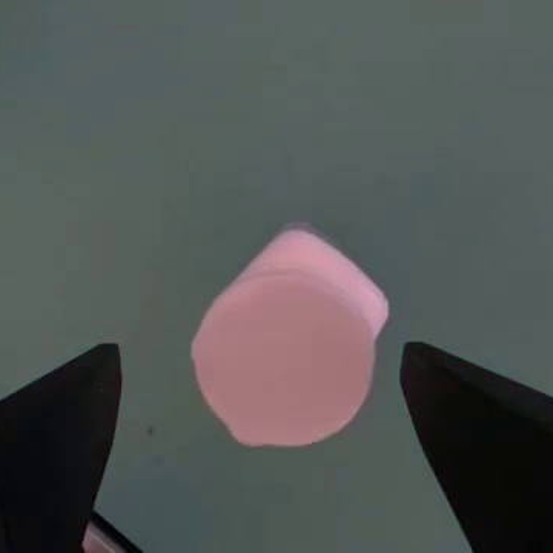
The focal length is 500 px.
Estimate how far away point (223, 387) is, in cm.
12.0
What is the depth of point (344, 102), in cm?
17.6
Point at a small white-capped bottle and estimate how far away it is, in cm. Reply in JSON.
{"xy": [286, 357], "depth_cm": 11.5}
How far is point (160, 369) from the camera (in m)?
0.20
